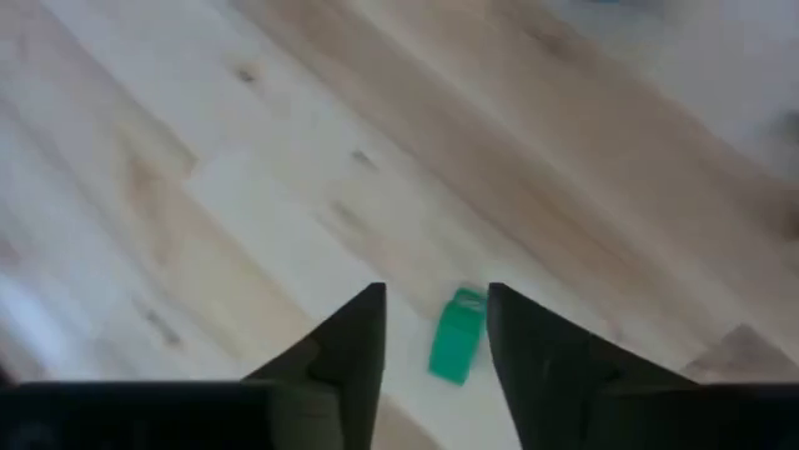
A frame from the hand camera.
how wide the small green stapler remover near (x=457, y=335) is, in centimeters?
1.8 cm.
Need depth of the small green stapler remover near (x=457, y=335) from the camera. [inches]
6.5 in.
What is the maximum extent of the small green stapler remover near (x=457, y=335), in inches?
1.6 in.
